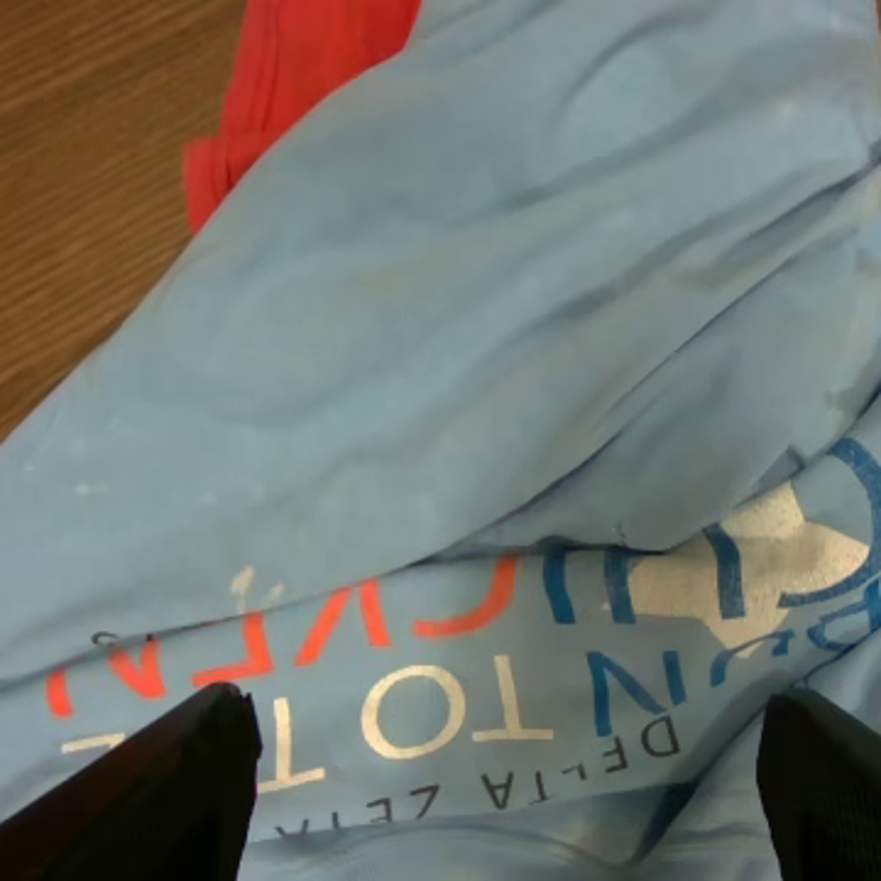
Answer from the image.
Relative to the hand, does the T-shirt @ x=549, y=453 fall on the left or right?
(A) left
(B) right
B
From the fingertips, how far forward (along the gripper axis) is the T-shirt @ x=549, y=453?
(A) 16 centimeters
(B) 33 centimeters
A
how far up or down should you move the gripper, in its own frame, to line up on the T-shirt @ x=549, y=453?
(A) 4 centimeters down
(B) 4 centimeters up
A
